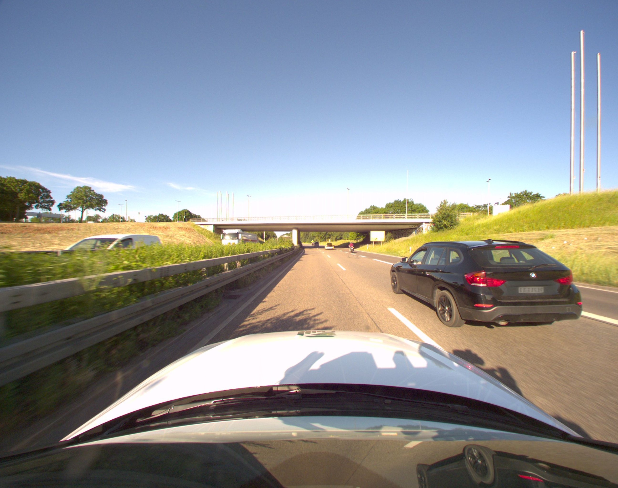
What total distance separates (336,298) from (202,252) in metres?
4.04

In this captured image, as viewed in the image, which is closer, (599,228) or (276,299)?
(276,299)

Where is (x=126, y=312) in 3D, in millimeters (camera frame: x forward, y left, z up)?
(3007, 2427, -899)

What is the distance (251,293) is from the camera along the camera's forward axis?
714 centimetres

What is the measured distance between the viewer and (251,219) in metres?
59.7

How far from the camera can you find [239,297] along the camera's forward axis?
668 cm

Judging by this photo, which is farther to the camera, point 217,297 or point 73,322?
point 217,297

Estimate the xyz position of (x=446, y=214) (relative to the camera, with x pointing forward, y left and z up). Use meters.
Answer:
(38.00, -21.91, 4.63)

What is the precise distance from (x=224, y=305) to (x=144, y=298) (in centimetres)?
237

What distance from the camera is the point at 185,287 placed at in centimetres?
436

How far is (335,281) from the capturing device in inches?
357

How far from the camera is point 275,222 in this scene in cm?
5649

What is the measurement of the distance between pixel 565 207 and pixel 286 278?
1152 inches

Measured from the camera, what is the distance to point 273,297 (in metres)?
6.43

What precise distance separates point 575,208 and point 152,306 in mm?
33319

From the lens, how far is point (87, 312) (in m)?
2.70

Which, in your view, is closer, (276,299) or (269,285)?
(276,299)

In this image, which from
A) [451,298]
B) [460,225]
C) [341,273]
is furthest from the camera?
[460,225]

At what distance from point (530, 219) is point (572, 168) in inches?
500

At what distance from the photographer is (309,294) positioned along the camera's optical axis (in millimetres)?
6831

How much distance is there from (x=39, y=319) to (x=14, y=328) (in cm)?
28

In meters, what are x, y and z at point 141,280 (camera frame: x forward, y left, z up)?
(3.56, 2.65, -0.57)

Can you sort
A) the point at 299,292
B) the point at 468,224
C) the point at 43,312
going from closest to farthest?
the point at 43,312 < the point at 299,292 < the point at 468,224
